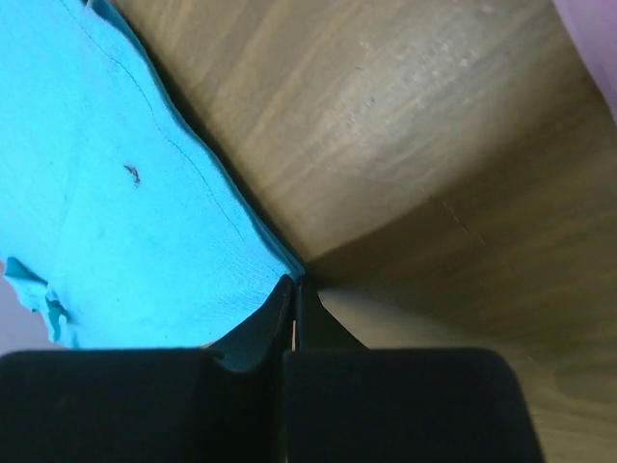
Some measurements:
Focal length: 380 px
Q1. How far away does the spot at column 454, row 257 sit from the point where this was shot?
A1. Around 10.6 centimetres.

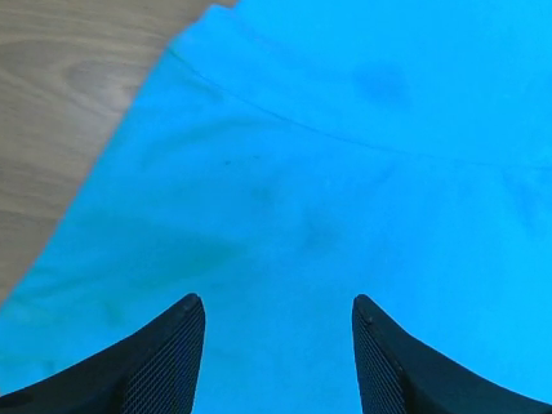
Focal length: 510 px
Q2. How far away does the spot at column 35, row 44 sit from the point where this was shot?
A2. Around 19.9 centimetres.

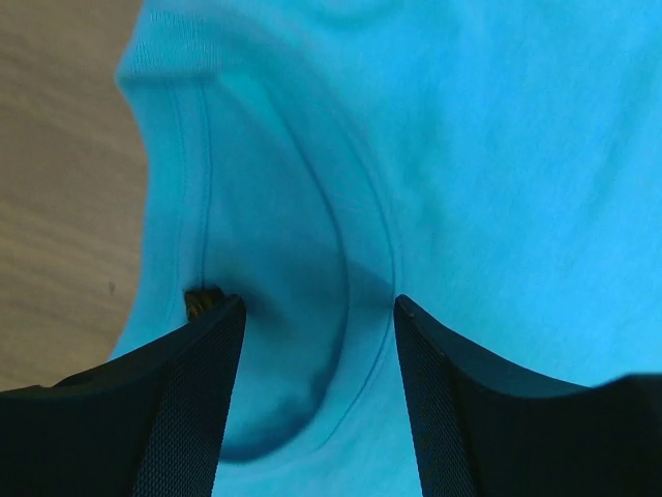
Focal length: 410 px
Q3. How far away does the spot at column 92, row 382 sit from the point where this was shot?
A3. Around 7.1 centimetres.

